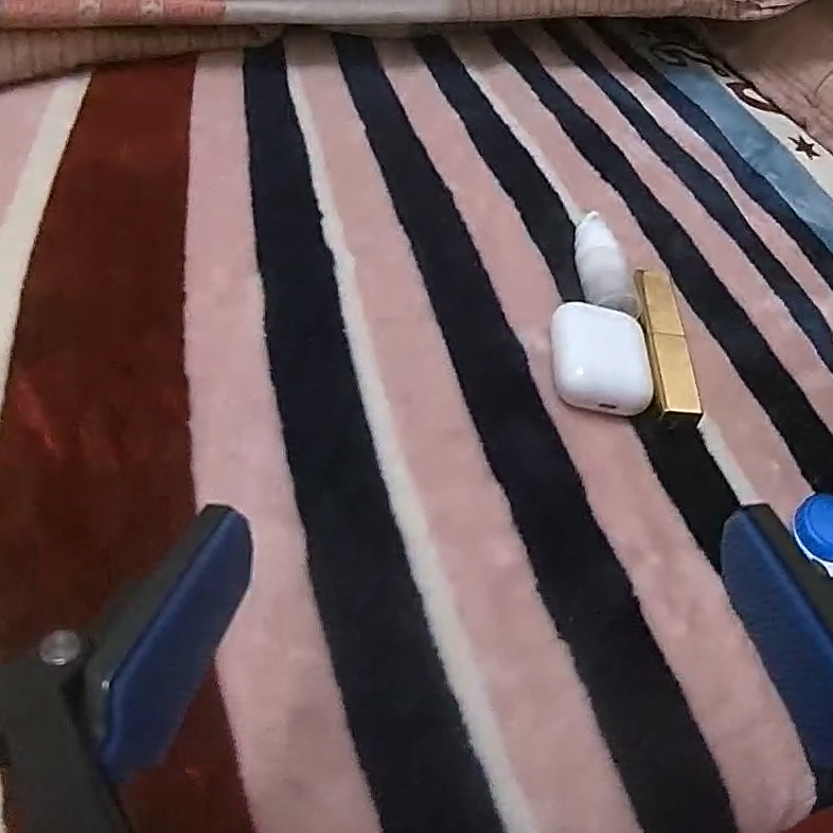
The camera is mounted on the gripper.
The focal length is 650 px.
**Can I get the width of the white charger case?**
Close to 1.6 inches.

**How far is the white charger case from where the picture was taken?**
Estimated at 10.4 inches.

